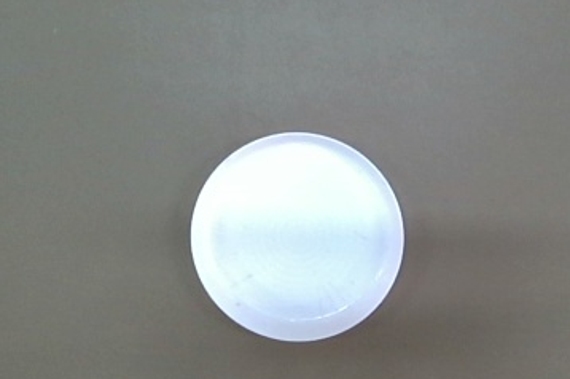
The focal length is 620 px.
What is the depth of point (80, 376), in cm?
56.8
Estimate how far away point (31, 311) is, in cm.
55.8
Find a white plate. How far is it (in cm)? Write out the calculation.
Pixel: (298, 220)
Opposite edges: (191, 236), (403, 236)
Apparent span = 403 - 191 = 212 px
Actual span ≈ 18.5 cm
Distance = focal length × actual span / apparent span = 620 × 18.5 / 212 = 54.1 cm
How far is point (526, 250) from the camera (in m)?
0.565
